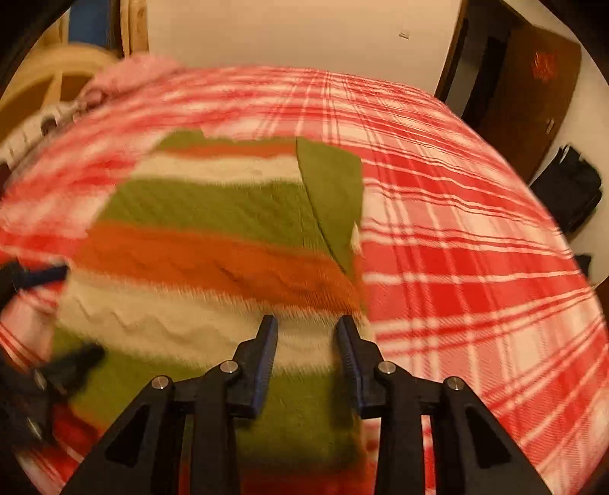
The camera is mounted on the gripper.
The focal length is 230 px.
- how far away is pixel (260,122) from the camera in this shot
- approximately 0.307 metres
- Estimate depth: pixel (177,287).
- approximately 0.115 metres
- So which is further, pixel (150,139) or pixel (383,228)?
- pixel (150,139)
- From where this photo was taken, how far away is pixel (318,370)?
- approximately 0.107 metres
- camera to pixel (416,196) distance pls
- approximately 0.239 metres
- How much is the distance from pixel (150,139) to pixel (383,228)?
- approximately 0.383 metres
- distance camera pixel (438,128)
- approximately 0.448 metres
